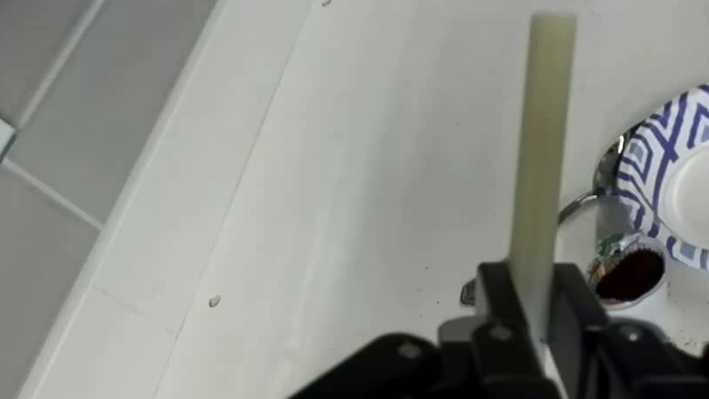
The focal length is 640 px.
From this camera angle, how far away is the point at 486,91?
59.0 centimetres

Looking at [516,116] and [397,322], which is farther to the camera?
[516,116]

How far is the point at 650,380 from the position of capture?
0.10 m

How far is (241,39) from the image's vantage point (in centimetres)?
73.9

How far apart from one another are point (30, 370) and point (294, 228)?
0.24 meters

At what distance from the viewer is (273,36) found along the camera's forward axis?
30.87 inches

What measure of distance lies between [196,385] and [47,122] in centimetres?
24.9

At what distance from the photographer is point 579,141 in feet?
1.64

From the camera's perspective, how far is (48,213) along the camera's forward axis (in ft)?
1.77

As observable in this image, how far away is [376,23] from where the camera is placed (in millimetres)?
754

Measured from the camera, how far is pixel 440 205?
1.760 ft

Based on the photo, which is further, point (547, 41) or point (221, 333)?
point (221, 333)

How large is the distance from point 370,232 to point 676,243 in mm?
263

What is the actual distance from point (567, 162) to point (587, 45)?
12.8 cm

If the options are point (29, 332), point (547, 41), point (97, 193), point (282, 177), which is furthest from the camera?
point (282, 177)

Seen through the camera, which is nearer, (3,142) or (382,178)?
(3,142)

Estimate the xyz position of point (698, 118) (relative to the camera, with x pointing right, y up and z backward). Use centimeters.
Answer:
(23.4, 5.6, -42.7)

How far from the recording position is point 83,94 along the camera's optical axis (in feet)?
1.90

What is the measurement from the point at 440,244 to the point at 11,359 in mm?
334

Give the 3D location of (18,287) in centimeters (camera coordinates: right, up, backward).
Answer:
(-25.4, -6.8, -51.0)

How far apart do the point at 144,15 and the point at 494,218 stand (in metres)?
0.39

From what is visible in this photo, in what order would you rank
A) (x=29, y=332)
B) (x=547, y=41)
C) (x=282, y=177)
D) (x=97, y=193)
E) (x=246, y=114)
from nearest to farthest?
(x=547, y=41)
(x=29, y=332)
(x=97, y=193)
(x=282, y=177)
(x=246, y=114)

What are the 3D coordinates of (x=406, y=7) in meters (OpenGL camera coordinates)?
(0.060, 0.215, -0.742)
